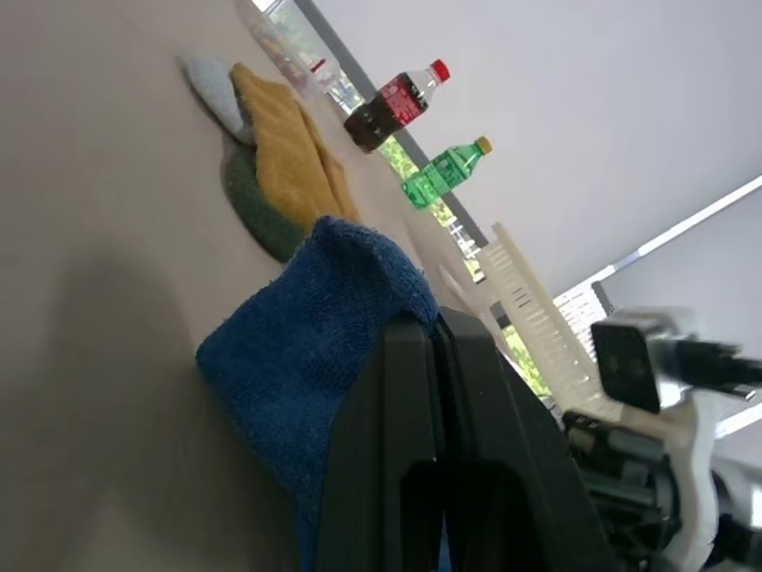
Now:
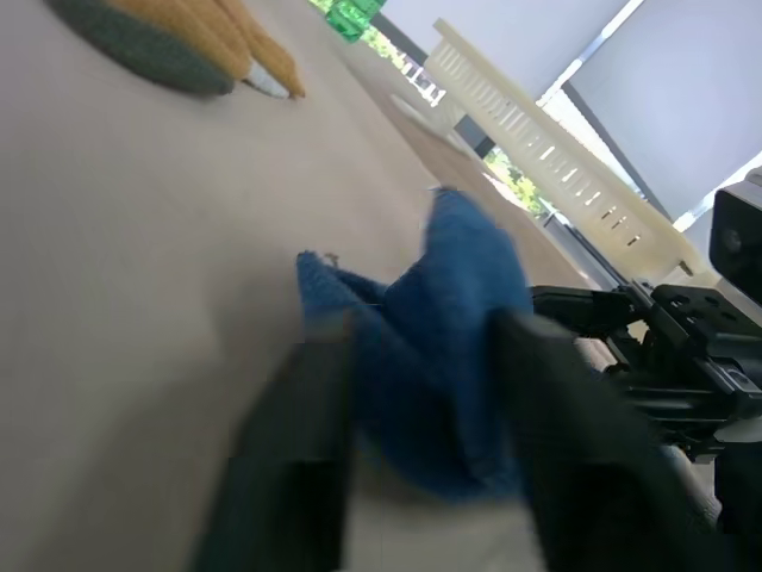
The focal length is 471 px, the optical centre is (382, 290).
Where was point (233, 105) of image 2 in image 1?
hidden
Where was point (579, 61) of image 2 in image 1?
[612, 268]
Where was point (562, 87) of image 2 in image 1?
[593, 287]
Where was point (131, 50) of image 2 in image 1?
[270, 236]
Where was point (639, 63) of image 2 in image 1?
[667, 285]
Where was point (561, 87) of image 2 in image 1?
[591, 286]
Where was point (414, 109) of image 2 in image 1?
[457, 282]
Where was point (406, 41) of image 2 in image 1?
[464, 213]
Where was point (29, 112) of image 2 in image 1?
[203, 289]
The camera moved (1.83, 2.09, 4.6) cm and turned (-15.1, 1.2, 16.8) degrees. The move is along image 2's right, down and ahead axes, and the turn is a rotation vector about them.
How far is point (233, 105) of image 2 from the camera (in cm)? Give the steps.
In image 1: hidden, so can't triangulate
Depth by eye ~ 21.0 cm
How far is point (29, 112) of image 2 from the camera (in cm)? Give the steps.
In image 1: (203, 289)
Lens distortion: too large to triangulate
Depth by eye ~ 11.7 cm
